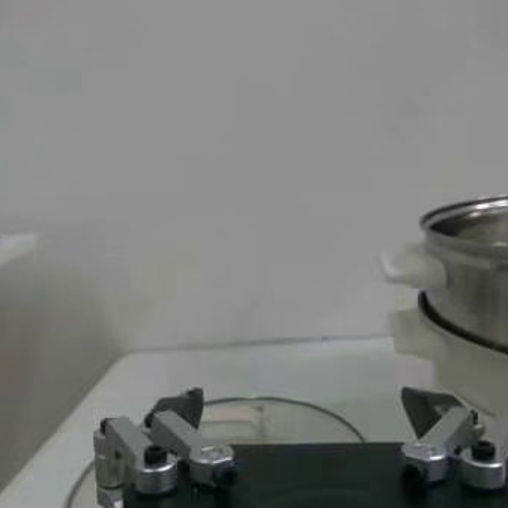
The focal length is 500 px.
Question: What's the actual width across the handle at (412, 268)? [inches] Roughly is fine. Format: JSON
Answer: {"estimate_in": 2}

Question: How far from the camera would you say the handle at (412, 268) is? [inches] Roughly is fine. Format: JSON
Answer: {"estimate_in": 15}

